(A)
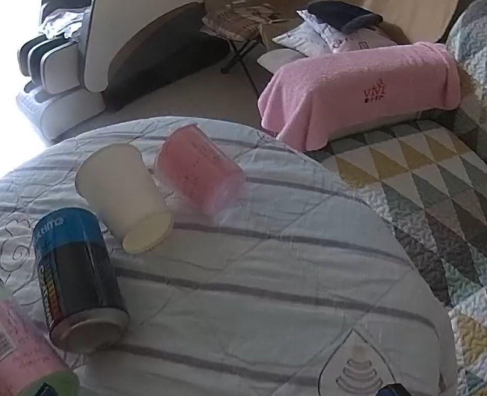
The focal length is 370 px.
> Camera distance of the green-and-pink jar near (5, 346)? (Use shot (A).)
0.21 m
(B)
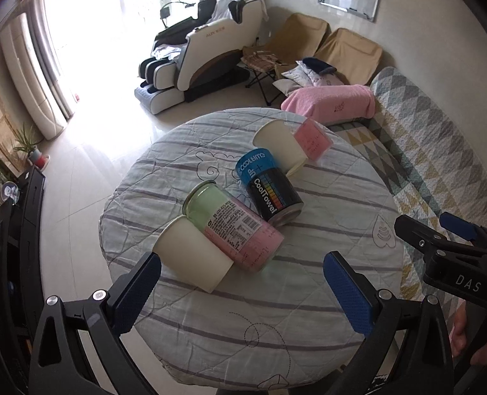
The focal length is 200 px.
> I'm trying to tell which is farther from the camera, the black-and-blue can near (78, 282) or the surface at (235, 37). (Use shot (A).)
the surface at (235, 37)
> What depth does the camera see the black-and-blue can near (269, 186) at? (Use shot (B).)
0.27 m
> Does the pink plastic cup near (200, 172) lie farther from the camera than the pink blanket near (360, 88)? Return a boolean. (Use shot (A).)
false
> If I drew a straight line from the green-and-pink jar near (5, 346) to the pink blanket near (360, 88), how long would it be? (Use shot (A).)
0.91 m
